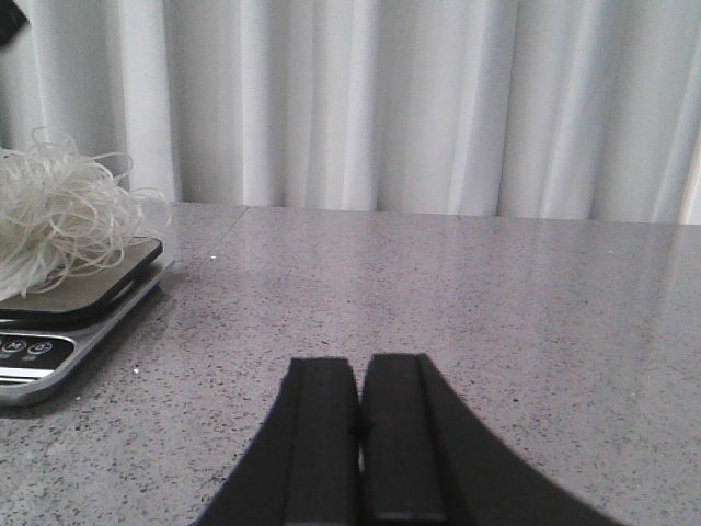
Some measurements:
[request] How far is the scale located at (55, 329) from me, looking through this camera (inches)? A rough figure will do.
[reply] That's 13 in.
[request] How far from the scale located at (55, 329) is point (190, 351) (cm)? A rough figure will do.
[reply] Just about 8 cm.
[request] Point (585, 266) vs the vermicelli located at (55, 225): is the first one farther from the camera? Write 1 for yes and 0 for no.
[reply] 1
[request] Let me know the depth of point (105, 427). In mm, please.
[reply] About 277 mm.
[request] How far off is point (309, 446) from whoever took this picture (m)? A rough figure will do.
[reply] Estimated at 0.08 m.
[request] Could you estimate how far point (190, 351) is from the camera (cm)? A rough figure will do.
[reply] Depth: 35 cm.
